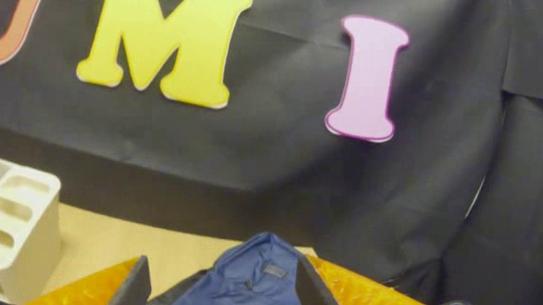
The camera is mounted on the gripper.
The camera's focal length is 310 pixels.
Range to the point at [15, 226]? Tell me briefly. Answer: About 266 mm from the camera.
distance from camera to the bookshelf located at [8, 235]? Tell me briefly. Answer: About 253 mm from the camera.
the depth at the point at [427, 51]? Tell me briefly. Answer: Roughly 685 mm from the viewpoint.
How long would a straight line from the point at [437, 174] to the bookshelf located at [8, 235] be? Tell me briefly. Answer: That's roughly 900 mm.
